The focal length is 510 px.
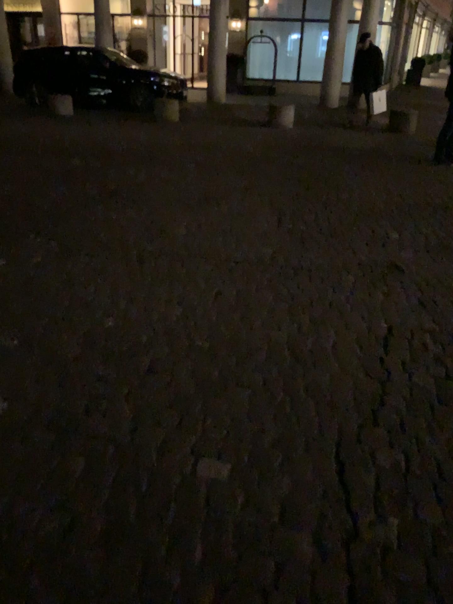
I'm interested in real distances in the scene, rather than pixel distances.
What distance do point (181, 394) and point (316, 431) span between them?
21.0 inches

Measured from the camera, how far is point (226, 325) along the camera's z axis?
250cm

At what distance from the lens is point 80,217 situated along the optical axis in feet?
13.2

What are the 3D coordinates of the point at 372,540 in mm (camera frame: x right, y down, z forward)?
(410, 683, 1410)

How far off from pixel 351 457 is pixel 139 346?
3.43 feet

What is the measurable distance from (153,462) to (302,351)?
927 mm

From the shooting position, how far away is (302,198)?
15.6 feet

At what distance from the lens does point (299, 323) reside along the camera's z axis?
2.55 metres

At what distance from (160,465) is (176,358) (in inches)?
24.9

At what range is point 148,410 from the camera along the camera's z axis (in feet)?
6.17

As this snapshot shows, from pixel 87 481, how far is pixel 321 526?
2.34 ft

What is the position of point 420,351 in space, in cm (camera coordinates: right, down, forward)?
(91, 26, 236)

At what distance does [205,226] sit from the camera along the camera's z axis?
3.90 metres

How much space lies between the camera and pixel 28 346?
2246 millimetres

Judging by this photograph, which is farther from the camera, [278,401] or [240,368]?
[240,368]

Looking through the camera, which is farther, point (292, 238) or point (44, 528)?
point (292, 238)

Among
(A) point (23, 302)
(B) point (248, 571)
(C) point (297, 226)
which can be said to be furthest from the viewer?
(C) point (297, 226)

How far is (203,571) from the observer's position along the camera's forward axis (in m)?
1.31

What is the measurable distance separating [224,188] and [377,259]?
2.01 meters

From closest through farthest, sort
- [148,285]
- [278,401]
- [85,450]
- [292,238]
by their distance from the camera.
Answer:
[85,450] < [278,401] < [148,285] < [292,238]

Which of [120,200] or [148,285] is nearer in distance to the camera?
[148,285]

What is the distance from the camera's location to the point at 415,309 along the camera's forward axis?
278cm

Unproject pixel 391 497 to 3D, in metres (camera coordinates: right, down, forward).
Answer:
(0.51, 0.63, 1.56)
